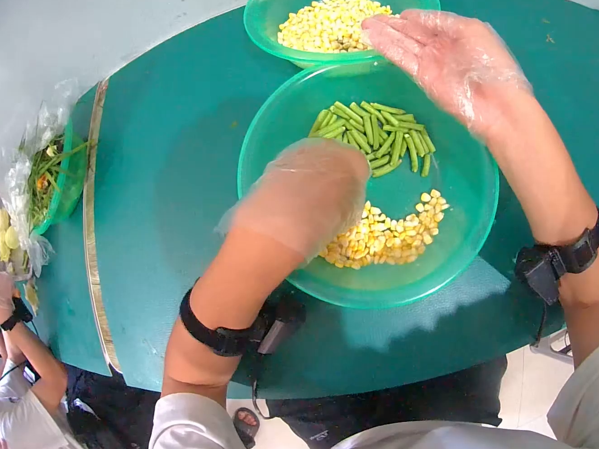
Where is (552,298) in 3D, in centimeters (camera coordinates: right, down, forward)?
(25.2, 7.7, 18.6)

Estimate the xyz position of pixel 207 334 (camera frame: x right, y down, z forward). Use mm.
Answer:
(-80, 92, 213)

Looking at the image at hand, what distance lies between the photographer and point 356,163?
0.214m

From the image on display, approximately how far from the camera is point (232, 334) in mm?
215

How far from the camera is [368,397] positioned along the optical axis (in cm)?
35.9

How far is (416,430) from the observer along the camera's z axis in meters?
0.312

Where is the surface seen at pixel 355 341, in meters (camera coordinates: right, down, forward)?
(0.059, 0.127, 0.278)

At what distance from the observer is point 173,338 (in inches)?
9.06

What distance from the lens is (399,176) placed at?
11.39 inches

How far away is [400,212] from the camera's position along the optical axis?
286 millimetres

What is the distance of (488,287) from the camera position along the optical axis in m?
0.259

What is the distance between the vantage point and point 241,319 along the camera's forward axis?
0.677 ft
